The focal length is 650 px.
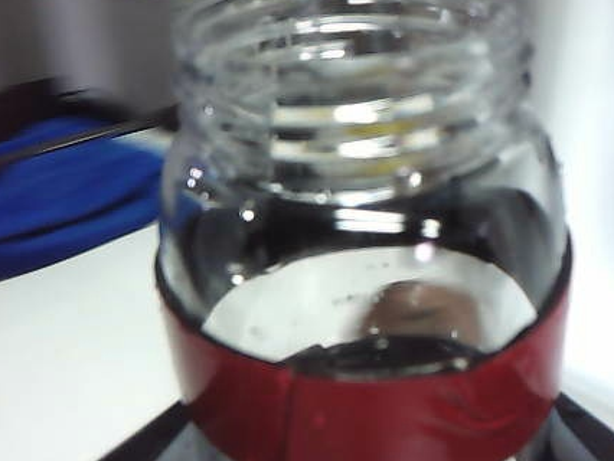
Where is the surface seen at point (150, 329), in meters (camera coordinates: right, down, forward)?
(-0.077, 0.049, 0.334)

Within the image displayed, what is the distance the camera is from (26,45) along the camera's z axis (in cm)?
347.5

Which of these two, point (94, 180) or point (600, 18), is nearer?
point (600, 18)

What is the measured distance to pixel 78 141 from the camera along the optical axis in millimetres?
524

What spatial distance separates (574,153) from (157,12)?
5.177 feet

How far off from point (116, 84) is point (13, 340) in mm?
1734

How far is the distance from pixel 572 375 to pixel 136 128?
43.9 centimetres

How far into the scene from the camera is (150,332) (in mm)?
331

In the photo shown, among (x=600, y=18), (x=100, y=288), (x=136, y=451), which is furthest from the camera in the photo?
(x=100, y=288)

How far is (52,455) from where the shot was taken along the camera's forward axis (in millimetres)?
264

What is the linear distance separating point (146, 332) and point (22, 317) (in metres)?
0.07

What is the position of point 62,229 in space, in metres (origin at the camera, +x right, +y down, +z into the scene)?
(-0.144, 0.000, 0.404)

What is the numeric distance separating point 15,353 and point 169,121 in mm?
314

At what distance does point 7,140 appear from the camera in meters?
0.54

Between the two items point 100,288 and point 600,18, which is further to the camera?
point 100,288

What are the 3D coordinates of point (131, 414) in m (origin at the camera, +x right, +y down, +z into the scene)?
(-0.072, 0.076, 0.280)

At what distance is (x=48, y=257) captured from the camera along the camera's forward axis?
0.40m

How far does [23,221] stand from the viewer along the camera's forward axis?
38.9 centimetres

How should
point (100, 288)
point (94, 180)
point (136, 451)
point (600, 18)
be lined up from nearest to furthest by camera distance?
point (136, 451) < point (600, 18) < point (100, 288) < point (94, 180)

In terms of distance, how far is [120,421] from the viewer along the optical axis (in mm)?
278

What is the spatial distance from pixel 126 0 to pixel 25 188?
1458mm

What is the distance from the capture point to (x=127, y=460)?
0.09m
